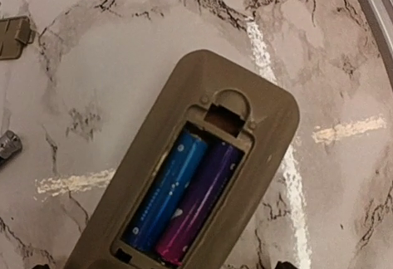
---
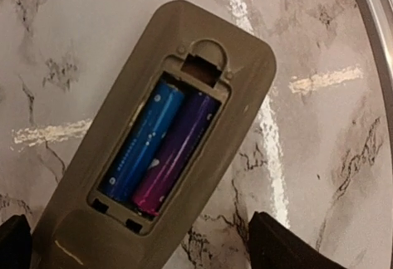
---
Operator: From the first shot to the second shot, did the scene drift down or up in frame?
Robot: Up
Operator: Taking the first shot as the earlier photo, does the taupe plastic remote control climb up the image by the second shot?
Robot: Yes
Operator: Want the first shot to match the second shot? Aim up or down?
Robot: Down
